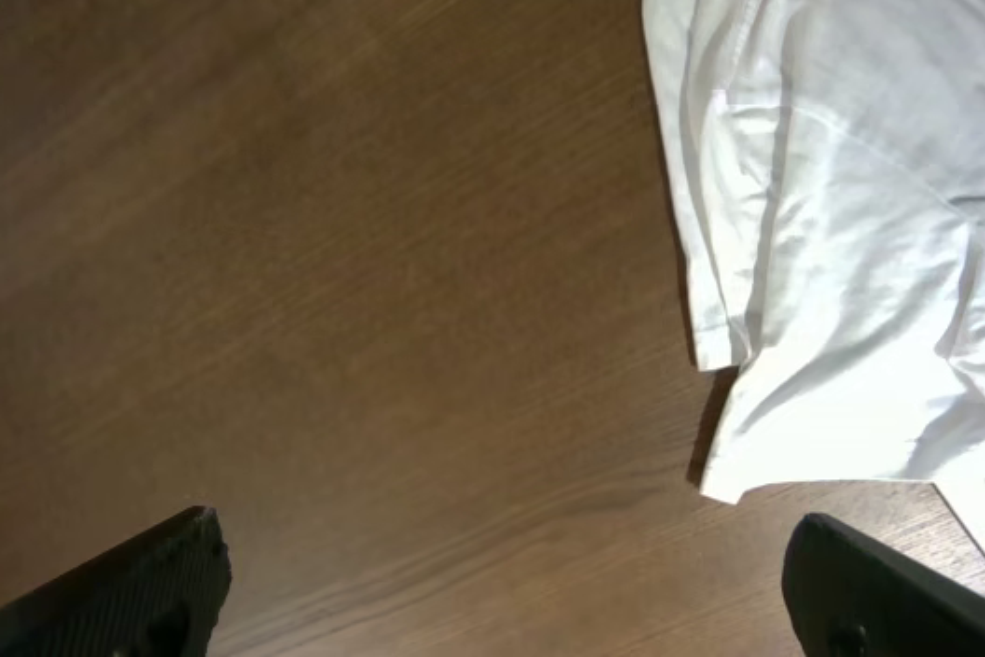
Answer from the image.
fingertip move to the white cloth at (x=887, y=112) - Right 0.18 m / up 0.04 m / forward 0.23 m.
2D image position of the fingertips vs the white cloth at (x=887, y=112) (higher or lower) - Lower.
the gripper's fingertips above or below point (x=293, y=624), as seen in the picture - Above.
